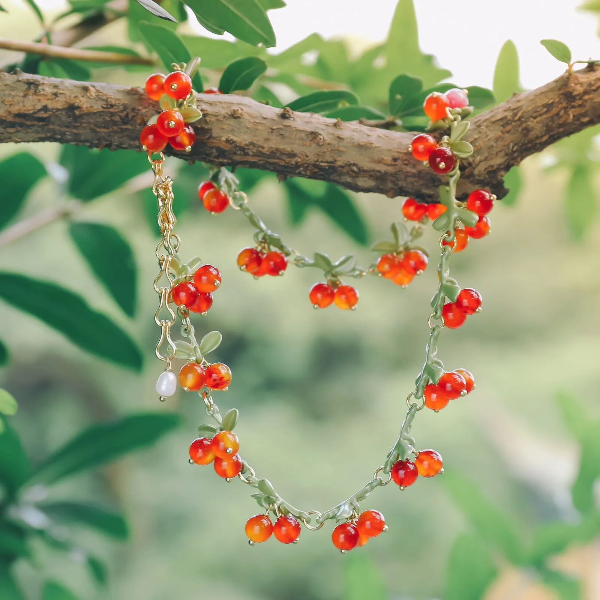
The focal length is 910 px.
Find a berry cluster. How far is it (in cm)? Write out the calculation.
Pixel: (417, 468)
Edge pixels: (392, 478), (441, 458)
Size in pixels = sqrt((441 - 392)^2 + (478 - 458)^2) = 53 px
True size: about 1.4 cm
Depth = focal length * true size / size in pixels = 910 * 1.4 / 53 = 24.0 cm
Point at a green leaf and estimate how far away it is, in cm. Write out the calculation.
Pixel: (104, 445)
Edge pixels: (34, 474), (178, 416)
Size in pixels = sqrt((178 - 34)^2 + (474 - 416)^2) = 155 px
True size: about 5.5 cm
Depth = focal length * true size / size in pixels = 910 * 5.5 / 155 = 32.3 cm
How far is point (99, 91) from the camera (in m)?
0.216
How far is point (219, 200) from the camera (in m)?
0.254
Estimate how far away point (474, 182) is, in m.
0.228
